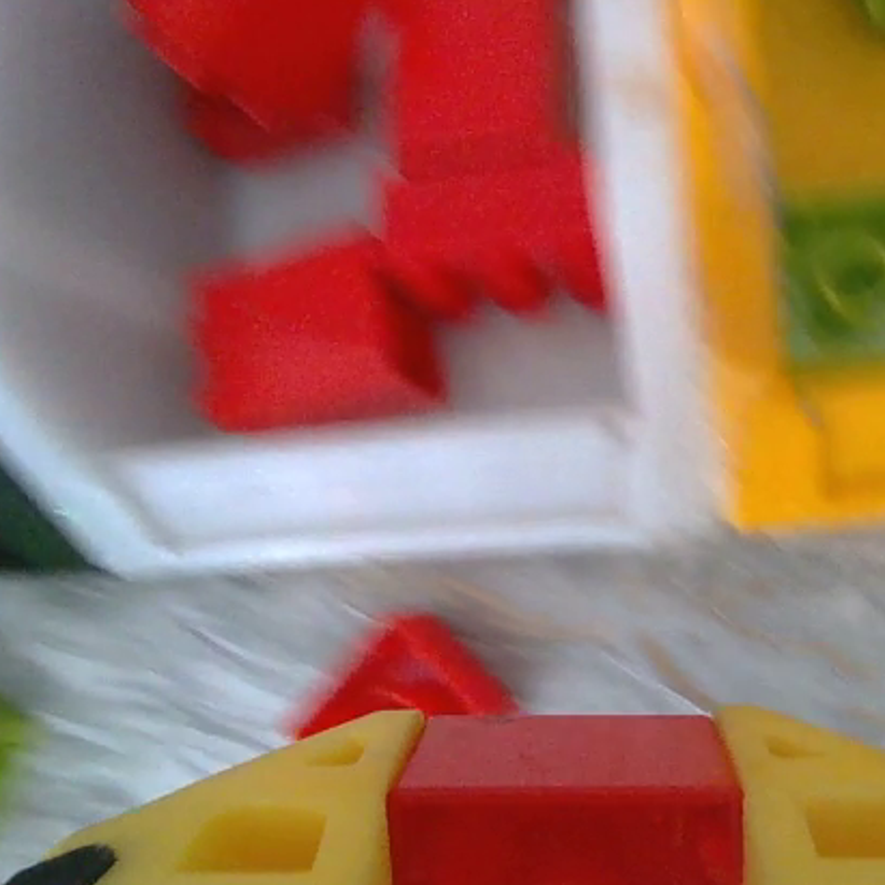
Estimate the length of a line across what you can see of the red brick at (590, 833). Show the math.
Real span ≈ 2.7 cm
Opposite edges: (390, 833), (741, 833)
Span in pixels = 741 - 390 = 351 px
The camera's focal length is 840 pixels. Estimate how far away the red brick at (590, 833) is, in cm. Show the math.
Depth = focal length * real span / span in pixels = 840 * 2.7 / 351 = 6.5 cm
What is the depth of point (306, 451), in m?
0.146
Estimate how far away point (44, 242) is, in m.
0.144
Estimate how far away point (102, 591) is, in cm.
20.4
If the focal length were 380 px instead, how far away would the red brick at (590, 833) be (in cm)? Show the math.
Depth = focal length * real span / span in pixels = 380 * 2.7 / 351 = 2.9 cm
